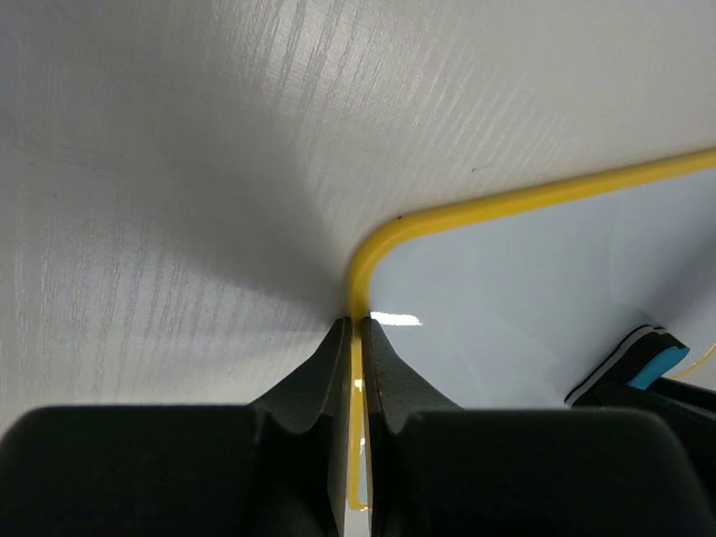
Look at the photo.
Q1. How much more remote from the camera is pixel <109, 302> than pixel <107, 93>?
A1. 2.9cm

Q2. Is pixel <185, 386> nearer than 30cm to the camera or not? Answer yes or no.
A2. Yes

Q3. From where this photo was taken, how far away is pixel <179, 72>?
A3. 8.2cm

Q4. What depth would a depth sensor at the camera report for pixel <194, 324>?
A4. 12.3cm

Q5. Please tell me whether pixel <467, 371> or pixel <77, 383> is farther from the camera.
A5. Pixel <467, 371>

